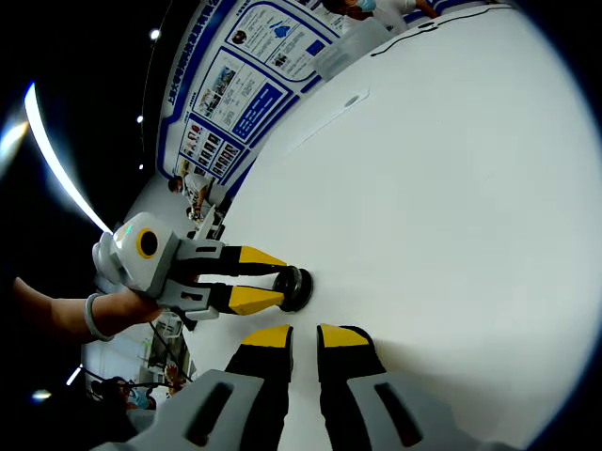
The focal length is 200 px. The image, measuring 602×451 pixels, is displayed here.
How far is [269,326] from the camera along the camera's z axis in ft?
0.65

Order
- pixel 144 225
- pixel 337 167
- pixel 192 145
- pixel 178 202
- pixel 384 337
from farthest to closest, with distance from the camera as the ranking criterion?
pixel 178 202 > pixel 192 145 > pixel 337 167 > pixel 144 225 > pixel 384 337

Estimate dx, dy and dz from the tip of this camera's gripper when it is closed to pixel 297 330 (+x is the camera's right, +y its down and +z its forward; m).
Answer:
(-0.010, 0.026, 0.037)

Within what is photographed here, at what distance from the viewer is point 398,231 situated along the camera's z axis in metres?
0.13

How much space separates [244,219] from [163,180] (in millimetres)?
4464

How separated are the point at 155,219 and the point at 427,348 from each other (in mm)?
241

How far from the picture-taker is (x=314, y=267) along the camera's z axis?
0.19 metres

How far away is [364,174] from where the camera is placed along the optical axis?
7.93 inches

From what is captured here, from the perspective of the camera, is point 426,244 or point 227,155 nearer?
point 426,244

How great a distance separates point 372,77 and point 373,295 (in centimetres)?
49.4

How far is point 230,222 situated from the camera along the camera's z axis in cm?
66.0

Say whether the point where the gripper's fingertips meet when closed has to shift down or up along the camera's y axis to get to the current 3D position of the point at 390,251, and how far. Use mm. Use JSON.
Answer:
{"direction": "up", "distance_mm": 48}

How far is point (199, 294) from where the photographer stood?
0.16m

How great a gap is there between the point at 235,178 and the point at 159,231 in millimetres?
3397

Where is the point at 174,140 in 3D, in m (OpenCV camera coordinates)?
(-2.230, -1.575, 2.612)

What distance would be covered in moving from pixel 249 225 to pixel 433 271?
400mm

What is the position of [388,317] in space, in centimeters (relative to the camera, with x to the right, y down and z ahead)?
(5.2, 5.3, 10.8)

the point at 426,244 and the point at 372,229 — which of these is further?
the point at 372,229

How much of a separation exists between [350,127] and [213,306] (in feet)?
1.05

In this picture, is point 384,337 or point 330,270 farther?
point 330,270

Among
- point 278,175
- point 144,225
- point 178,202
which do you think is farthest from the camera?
point 178,202

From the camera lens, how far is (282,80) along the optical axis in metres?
1.66

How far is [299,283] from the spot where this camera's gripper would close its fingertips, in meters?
0.05

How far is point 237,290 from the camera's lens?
16.2 centimetres

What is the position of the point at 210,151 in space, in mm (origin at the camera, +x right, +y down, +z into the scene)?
(-1523, -1300, 2769)

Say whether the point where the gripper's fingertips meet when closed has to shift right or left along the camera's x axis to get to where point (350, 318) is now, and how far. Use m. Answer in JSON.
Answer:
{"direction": "right", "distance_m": 0.028}

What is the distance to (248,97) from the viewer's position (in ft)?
6.19
